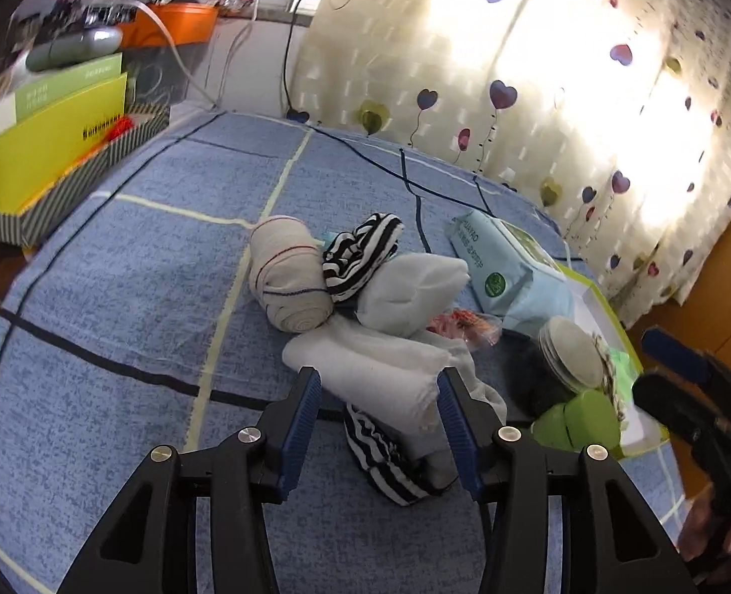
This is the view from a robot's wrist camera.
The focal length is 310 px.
the spot at (147,416) camera distance: 4.9 inches
depth to the spot at (435,417): 4.8 inches
estimated depth of the spot at (380,158): 19.0 inches
the spot at (390,323) vs the spot at (539,118) farther: The spot at (539,118)
estimated 3D distance, the spot at (147,416) to the spot at (390,323): 5.7 inches
measured depth of the spot at (426,496): 5.4 inches
depth at the spot at (473,225): 12.5 inches
